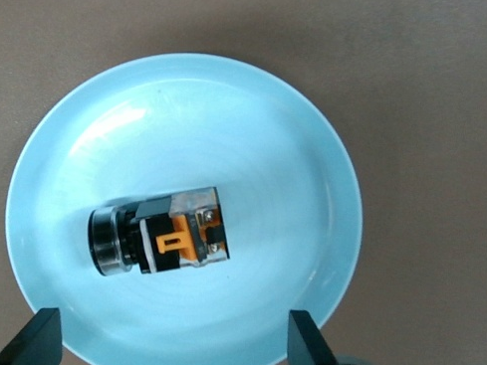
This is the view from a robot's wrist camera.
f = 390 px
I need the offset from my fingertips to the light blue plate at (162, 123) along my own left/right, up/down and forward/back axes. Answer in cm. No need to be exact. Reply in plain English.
It needs 1 centimeter to the left, 9 centimeters up and 4 centimeters forward.

